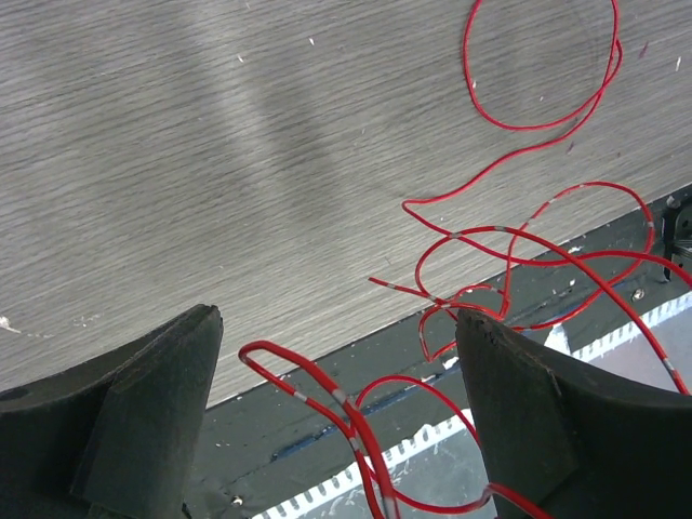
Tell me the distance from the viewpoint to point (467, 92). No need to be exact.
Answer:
23 cm
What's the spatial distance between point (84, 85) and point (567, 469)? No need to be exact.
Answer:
21 cm
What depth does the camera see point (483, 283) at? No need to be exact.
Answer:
29 cm
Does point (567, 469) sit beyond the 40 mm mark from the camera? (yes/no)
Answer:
Yes
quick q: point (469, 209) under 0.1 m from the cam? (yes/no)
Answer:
No
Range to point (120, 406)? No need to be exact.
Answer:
8 cm
